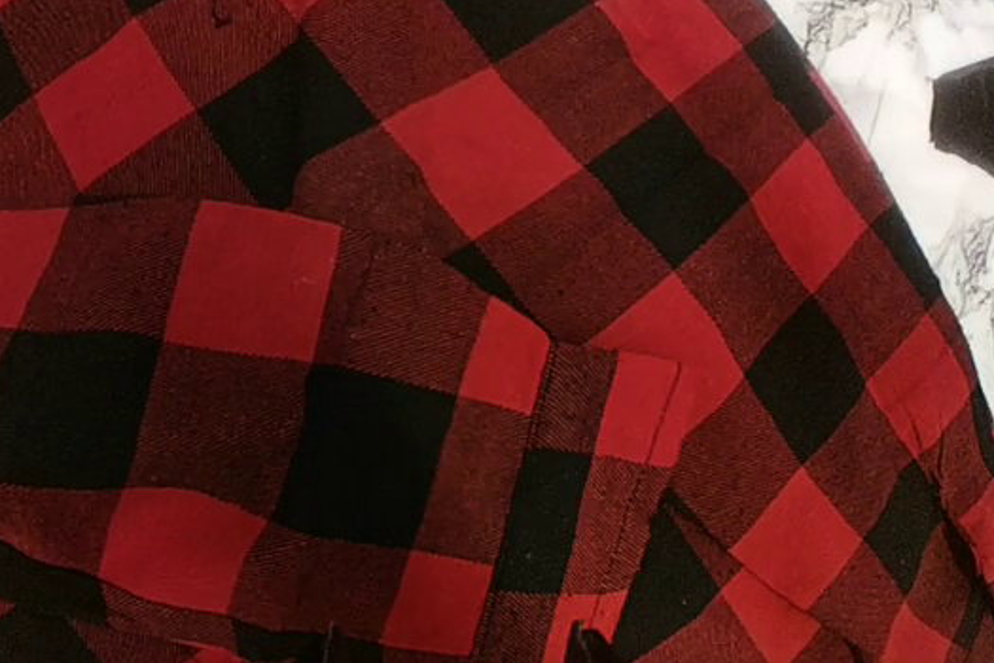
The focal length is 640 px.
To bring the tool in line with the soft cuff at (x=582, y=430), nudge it right.
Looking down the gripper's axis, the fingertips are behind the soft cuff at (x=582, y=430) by 0.067 m.
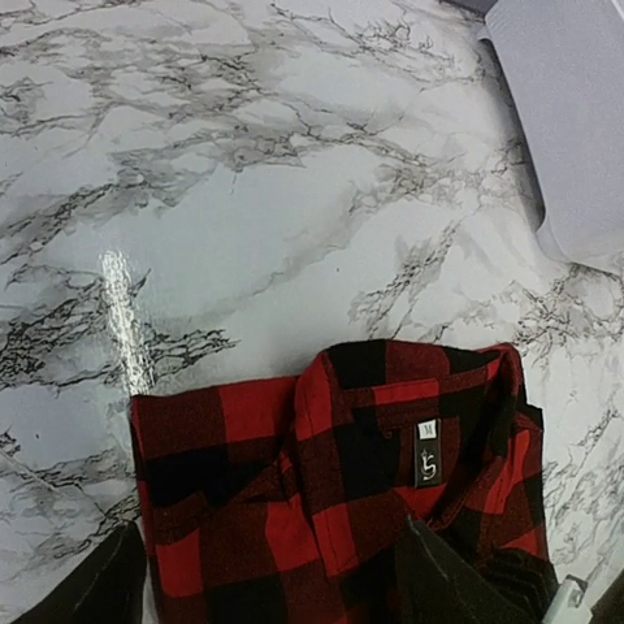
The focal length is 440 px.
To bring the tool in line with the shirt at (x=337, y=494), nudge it right.
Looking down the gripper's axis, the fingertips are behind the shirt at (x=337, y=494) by 0.079 m.
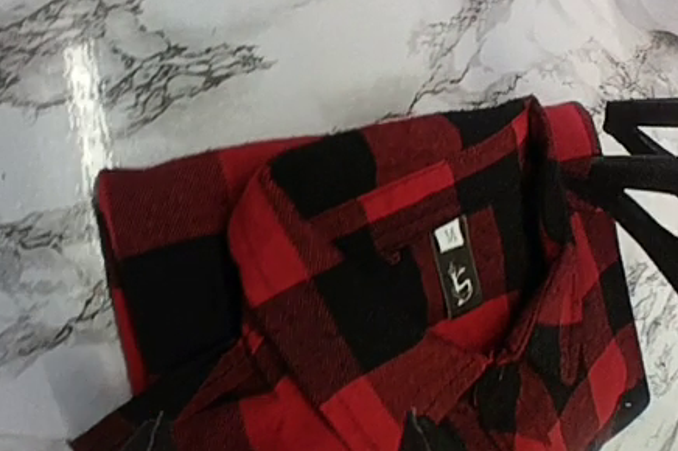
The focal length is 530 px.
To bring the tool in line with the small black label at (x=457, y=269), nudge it right.
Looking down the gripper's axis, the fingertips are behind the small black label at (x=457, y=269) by 0.095 m.
